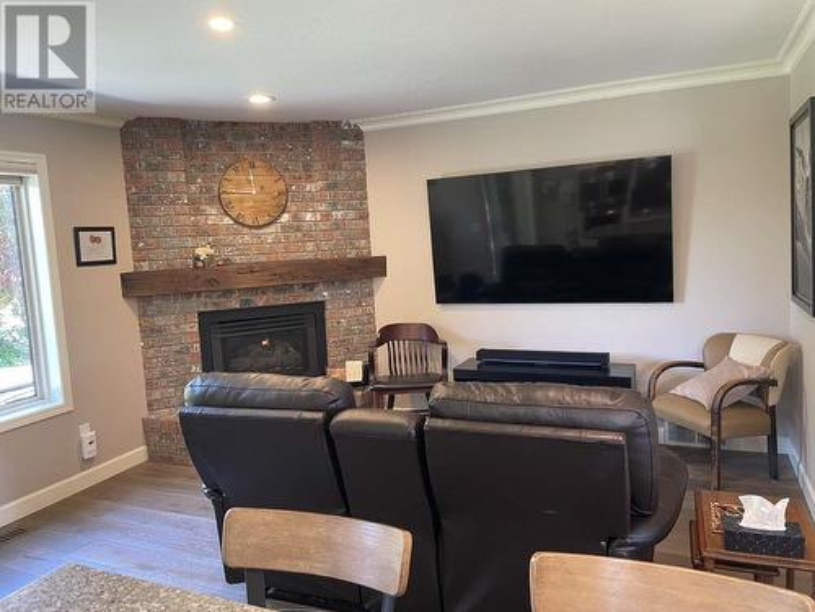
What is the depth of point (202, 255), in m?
4.75
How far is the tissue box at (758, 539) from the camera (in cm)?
191.7
